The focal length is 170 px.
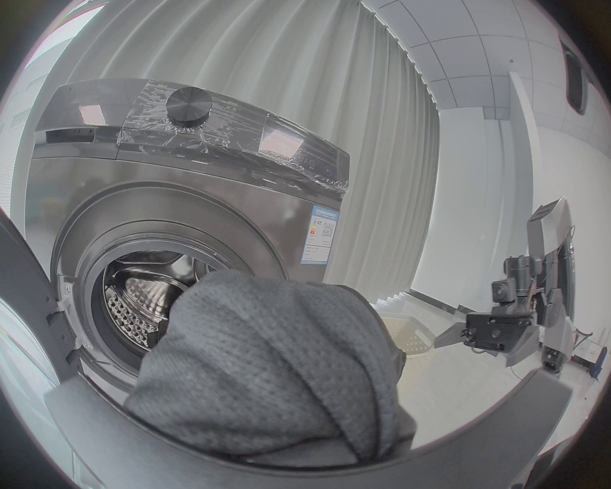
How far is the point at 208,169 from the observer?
0.18 meters

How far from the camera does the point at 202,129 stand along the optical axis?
0.16 metres

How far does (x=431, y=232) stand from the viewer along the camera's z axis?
6.281 ft

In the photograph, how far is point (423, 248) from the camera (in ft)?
6.51

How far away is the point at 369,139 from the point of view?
2.950ft

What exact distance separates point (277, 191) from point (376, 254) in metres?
1.18

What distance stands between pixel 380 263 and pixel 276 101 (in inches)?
52.01

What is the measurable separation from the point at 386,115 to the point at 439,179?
153.6 centimetres

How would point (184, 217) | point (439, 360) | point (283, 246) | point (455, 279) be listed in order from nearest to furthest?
point (184, 217) < point (283, 246) < point (439, 360) < point (455, 279)

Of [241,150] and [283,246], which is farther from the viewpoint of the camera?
[283,246]

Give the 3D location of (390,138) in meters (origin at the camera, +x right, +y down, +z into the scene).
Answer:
(0.632, -0.784, 1.016)

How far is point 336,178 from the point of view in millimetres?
293

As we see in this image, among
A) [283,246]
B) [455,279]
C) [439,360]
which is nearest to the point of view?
[283,246]

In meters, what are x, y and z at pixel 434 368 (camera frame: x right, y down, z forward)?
(0.816, 0.784, 0.710)

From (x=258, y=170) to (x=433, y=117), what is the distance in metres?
2.66

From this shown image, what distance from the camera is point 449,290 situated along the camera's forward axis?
1.69m

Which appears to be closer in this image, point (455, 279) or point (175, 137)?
point (175, 137)

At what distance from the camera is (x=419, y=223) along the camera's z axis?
65.21 inches

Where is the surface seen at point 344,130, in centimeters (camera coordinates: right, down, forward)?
(21.6, -62.4, 79.0)

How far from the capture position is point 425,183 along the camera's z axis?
5.125 feet

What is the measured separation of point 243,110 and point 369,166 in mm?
961

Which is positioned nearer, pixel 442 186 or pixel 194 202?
pixel 194 202

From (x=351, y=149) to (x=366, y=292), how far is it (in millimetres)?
1100
